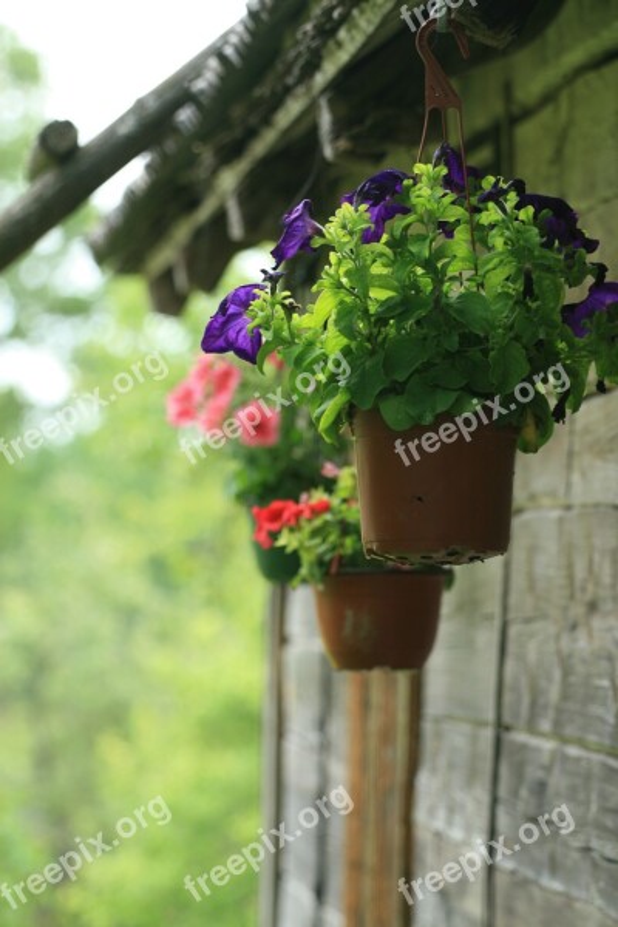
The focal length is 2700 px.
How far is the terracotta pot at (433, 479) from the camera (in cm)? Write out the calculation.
Edge pixels: (357, 488), (513, 488)
Actual size ≈ 25.9 cm
Size in pixels = 513 - 357 = 156 px
Depth = focal length * actual size / size in pixels = 2700 * 25.9 / 156 = 448.3 cm
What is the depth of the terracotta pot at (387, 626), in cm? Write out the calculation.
Edge pixels: (315, 612), (440, 612)
Actual size ≈ 28.3 cm
Size in pixels = 440 - 315 = 125 px
Depth = focal length * actual size / size in pixels = 2700 * 28.3 / 125 = 611.3 cm
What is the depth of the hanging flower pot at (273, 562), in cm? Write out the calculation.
Edge pixels: (256, 562), (300, 562)
Actual size ≈ 12.2 cm
Size in pixels = 300 - 256 = 44 px
Depth = focal length * actual size / size in pixels = 2700 * 12.2 / 44 = 748.6 cm
